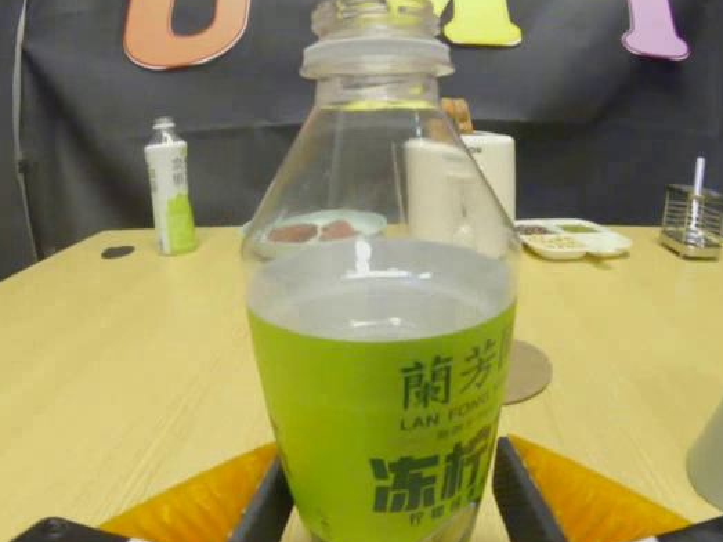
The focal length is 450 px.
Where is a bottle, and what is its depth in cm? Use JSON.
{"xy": [378, 238], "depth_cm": 7.5}
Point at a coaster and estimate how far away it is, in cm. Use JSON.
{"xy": [531, 367], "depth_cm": 28.0}
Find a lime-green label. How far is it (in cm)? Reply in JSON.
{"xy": [383, 404], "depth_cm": 7.6}
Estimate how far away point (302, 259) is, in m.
0.076
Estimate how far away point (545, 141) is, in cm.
72.5
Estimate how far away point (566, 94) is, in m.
0.698
